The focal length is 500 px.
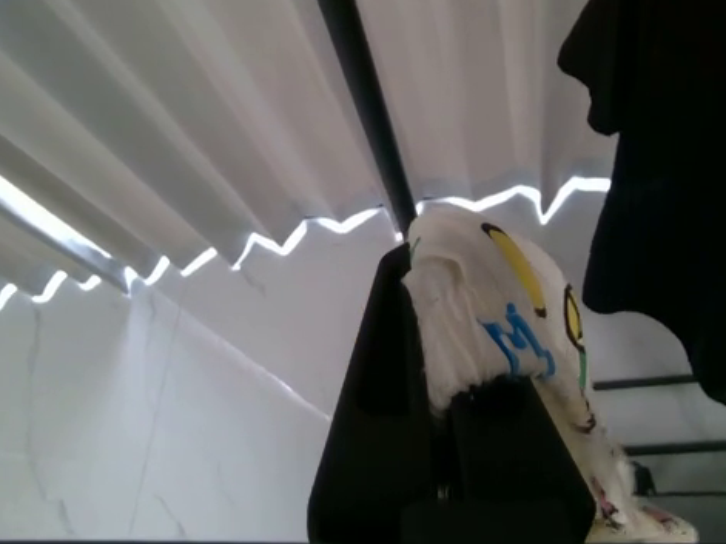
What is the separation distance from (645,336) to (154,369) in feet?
4.303

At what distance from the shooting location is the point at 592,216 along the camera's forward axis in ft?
4.310

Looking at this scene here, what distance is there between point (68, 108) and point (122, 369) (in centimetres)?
78.4

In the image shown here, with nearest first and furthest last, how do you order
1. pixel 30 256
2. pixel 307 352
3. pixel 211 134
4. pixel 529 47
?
pixel 529 47, pixel 211 134, pixel 307 352, pixel 30 256

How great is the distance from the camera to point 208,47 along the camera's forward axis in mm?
958

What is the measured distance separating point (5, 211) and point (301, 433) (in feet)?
3.198

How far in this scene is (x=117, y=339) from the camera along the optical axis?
1558 millimetres

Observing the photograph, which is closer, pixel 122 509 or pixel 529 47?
pixel 529 47

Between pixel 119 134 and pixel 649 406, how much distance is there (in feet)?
4.347

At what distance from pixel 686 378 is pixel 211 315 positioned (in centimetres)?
123.6

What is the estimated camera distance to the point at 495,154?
1.255 metres

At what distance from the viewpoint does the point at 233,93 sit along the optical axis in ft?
3.478

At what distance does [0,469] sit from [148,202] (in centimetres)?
90.8

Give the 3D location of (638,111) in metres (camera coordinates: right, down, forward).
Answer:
(0.264, -0.153, 0.467)

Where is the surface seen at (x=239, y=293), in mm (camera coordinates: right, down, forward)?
(-366, 66, 1504)

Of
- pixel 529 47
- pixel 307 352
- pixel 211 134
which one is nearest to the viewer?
pixel 529 47

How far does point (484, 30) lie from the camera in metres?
0.940

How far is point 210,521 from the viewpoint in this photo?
1217 millimetres

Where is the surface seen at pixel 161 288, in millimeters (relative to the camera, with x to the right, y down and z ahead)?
(-638, 55, 1599)

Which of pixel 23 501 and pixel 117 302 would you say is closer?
pixel 23 501

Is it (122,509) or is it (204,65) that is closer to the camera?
(204,65)

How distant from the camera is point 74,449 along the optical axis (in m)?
1.427

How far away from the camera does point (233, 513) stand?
1211 millimetres
